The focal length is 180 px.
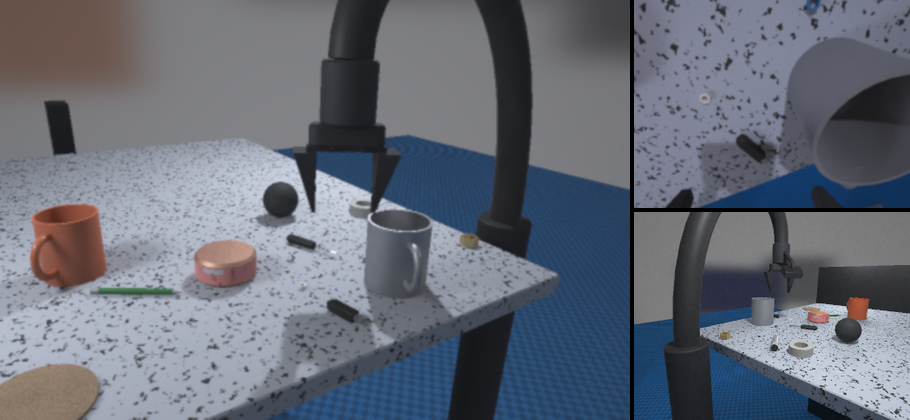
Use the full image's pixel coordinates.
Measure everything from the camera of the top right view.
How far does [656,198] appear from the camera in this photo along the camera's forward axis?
24.8 cm

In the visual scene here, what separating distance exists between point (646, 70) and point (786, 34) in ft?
0.442

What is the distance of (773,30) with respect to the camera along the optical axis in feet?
0.553

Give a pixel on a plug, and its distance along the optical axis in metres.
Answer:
(752, 149), 0.206 metres

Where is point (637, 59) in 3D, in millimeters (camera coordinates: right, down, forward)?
(-125, -39, 165)

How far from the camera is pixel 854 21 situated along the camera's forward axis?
0.570 ft

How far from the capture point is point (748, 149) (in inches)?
8.10

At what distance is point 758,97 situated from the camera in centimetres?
19.3

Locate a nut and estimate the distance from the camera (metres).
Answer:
(705,100), 0.186 metres

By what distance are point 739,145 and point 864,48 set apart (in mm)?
146

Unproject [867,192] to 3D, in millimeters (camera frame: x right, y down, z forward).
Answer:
(956, 918, 1790)

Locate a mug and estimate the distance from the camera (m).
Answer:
(874, 116), 0.175 m

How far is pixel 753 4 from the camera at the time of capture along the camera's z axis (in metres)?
0.159

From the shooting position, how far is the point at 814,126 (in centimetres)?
10.9

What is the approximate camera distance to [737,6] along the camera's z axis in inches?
6.23
